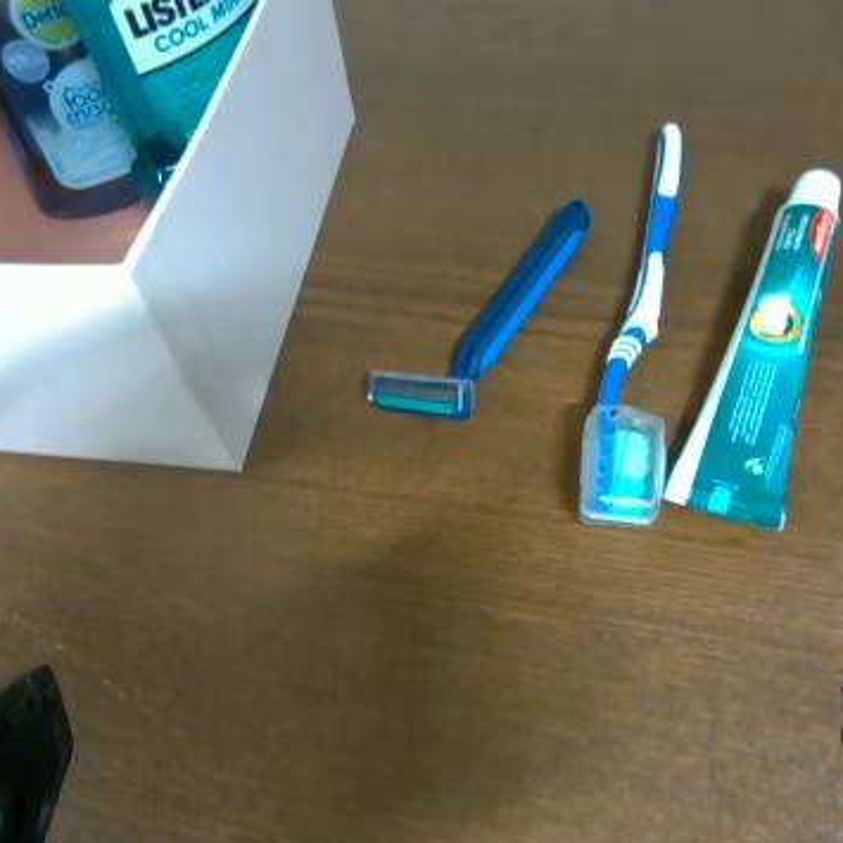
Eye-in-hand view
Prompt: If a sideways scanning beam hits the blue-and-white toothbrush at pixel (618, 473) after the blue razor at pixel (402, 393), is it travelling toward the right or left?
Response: Right.

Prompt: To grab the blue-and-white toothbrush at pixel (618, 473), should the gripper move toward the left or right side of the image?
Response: Right.

